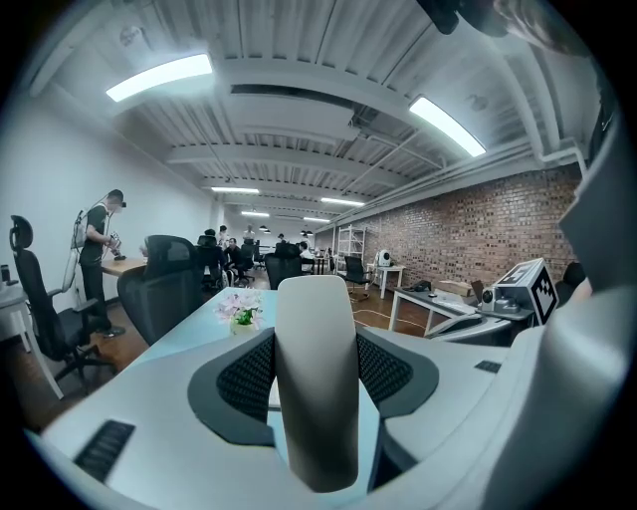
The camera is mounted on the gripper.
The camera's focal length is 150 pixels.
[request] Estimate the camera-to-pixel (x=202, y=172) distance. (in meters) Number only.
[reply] 3.08
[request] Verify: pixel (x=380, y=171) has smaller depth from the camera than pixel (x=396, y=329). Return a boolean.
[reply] false
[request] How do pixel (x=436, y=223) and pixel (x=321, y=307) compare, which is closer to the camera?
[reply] pixel (x=321, y=307)
